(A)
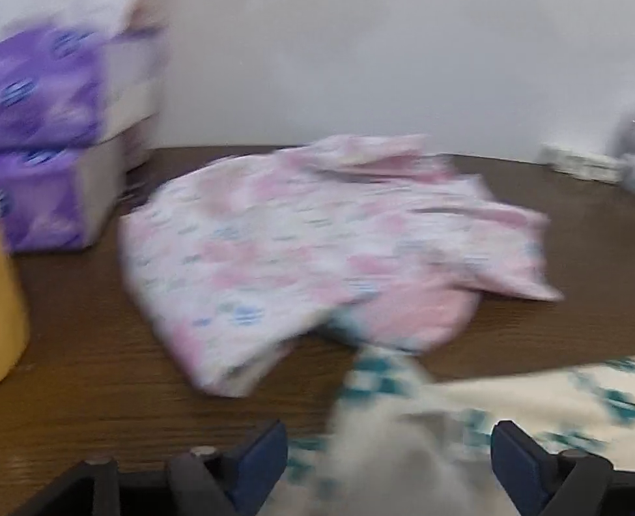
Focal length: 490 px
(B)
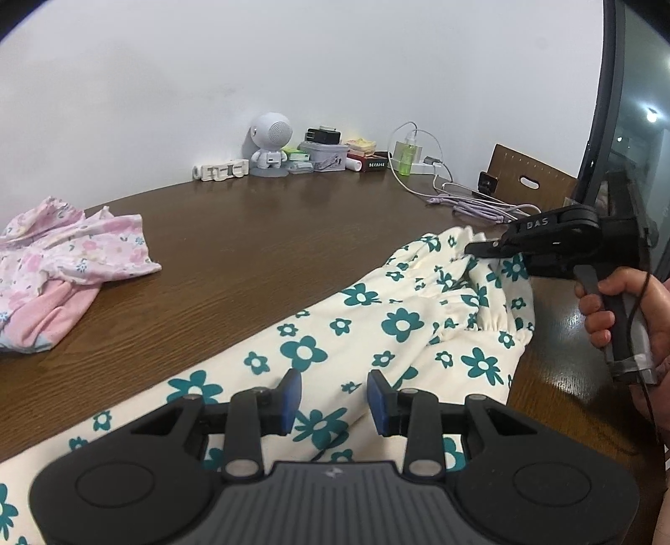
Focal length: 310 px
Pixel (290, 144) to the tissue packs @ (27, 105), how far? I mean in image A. 32.8 cm.
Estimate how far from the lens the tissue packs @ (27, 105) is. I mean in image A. 26.6 cm.
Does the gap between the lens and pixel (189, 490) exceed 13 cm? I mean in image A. No.
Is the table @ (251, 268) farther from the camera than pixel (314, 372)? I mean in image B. Yes.
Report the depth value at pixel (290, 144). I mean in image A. 55.1 cm.
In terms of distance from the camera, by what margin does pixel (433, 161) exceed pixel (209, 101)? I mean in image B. 41.9 cm.
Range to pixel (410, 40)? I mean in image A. 50.1 cm.
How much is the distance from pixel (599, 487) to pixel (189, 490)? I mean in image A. 8.1 cm.
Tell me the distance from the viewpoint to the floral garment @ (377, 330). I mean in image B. 20.0 cm.
